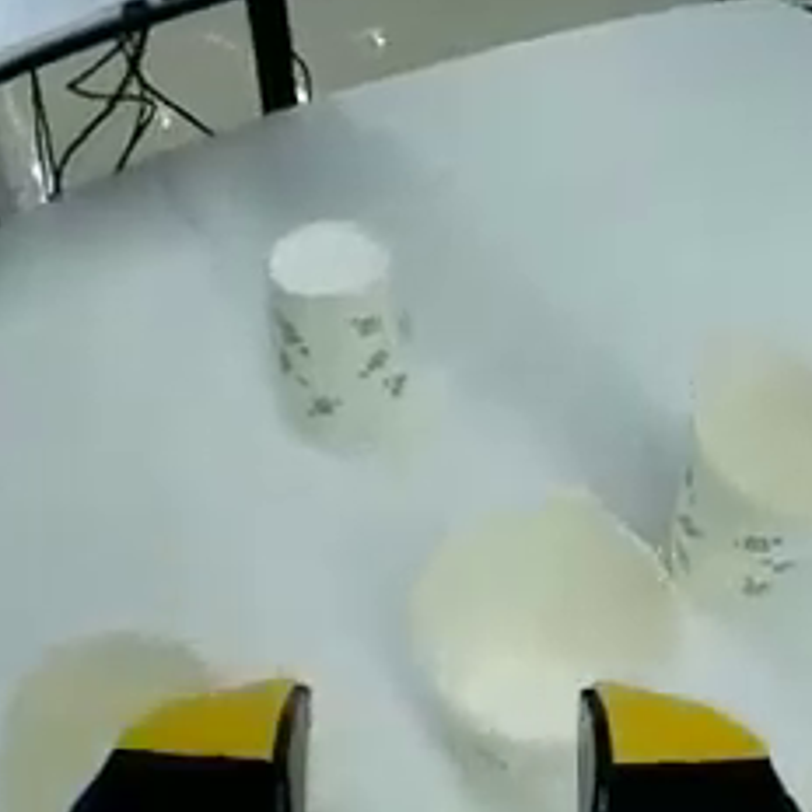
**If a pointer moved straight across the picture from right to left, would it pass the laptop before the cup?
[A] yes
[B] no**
[B]

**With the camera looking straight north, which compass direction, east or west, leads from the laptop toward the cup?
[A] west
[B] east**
[B]

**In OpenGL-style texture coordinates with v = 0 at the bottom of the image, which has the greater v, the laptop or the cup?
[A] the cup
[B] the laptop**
[B]

